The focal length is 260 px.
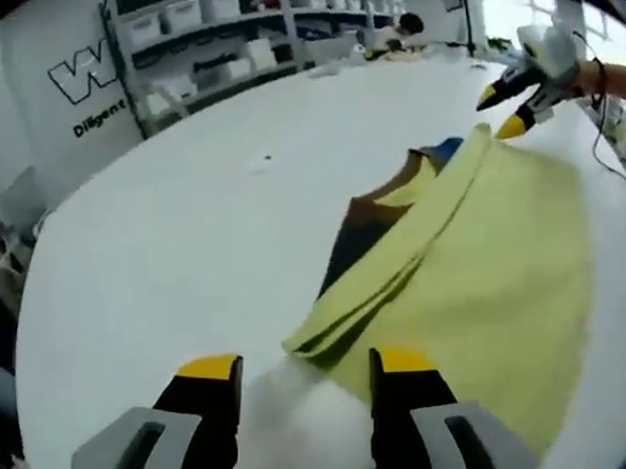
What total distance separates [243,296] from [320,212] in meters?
0.102

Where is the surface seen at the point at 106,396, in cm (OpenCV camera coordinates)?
(-15.7, 12.7, 11.9)

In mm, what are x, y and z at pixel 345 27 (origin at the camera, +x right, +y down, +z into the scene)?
(552, -3153, 2975)

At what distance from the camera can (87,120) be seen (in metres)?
1.391

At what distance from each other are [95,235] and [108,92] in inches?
86.15

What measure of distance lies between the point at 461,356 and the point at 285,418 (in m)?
0.102

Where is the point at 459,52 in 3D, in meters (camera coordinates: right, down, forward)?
(1.039, -1.247, 1.235)

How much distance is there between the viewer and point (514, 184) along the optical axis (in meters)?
0.201

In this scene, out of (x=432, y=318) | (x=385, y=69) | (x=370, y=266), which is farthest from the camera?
(x=385, y=69)

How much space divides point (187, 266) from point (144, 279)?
50 millimetres

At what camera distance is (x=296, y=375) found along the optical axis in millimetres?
132

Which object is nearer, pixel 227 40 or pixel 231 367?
pixel 231 367

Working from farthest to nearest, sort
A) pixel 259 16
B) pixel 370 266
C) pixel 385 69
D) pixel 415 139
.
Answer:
pixel 259 16
pixel 385 69
pixel 415 139
pixel 370 266

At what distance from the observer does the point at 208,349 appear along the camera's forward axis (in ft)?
0.492

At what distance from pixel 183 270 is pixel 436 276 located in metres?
0.204

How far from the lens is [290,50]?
228.8 centimetres

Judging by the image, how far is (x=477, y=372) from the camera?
0.339 feet

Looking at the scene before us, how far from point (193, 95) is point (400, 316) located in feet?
6.834

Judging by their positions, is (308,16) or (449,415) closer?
(449,415)

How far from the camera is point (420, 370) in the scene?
8.4cm

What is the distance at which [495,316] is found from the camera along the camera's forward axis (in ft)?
0.400

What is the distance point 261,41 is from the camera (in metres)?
1.846

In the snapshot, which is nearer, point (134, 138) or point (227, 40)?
point (134, 138)
